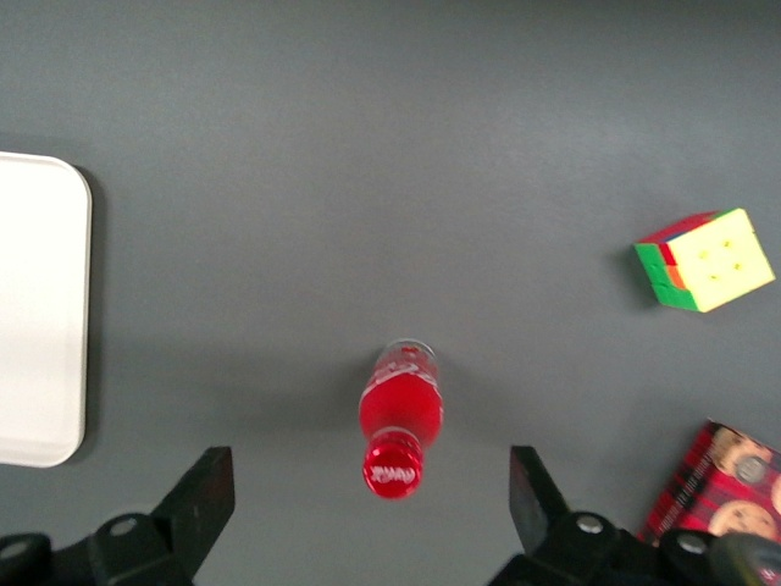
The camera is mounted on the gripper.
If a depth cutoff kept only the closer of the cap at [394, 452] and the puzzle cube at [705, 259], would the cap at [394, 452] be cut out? no
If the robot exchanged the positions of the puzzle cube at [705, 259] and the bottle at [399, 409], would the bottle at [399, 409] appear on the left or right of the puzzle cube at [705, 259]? right
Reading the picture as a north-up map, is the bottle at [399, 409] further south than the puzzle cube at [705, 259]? yes
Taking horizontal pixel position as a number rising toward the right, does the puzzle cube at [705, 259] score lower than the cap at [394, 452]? no
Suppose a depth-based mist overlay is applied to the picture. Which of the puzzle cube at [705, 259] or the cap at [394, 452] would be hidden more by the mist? the puzzle cube
